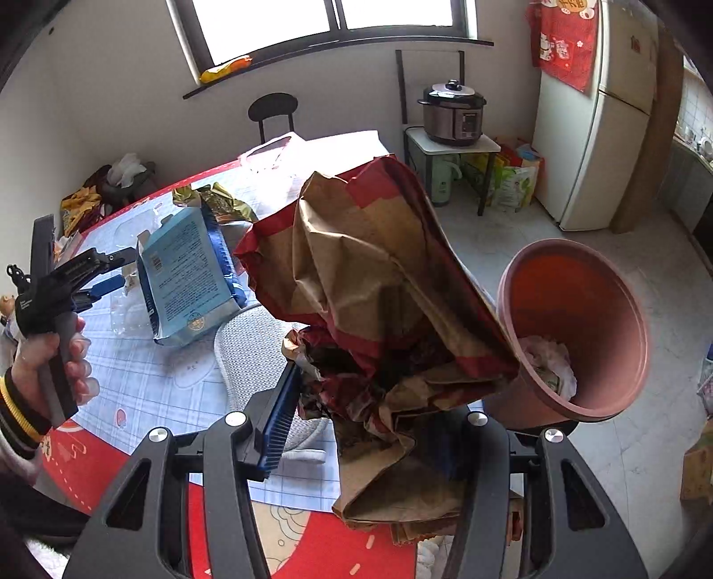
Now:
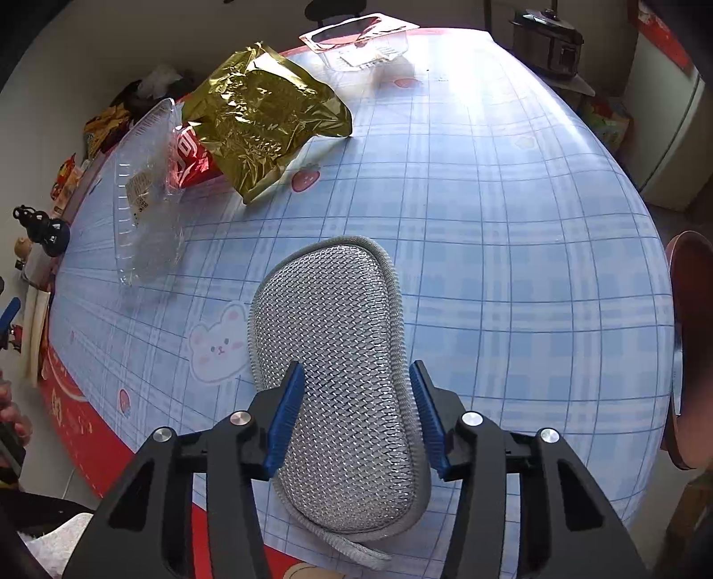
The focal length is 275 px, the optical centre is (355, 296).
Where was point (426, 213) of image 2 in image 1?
hidden
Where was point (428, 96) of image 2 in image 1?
hidden
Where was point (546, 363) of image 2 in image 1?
hidden
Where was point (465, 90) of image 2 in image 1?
hidden
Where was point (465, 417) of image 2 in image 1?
on the gripper
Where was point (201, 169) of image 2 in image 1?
hidden
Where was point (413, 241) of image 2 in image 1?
hidden
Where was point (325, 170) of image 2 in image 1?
hidden
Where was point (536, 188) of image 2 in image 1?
hidden
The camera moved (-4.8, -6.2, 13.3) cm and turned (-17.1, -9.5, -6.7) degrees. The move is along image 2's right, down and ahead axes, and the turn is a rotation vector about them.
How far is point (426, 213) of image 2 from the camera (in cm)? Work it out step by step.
Match in image 1: hidden, so can't triangulate
Depth by eye: about 16.4 cm
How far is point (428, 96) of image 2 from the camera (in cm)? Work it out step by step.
Match in image 1: hidden, so can't triangulate
Depth by eye: about 20.4 cm
